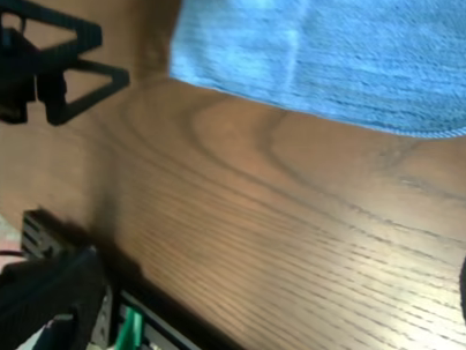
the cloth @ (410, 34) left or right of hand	right
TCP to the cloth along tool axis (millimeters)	133
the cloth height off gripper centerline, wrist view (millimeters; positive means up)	40
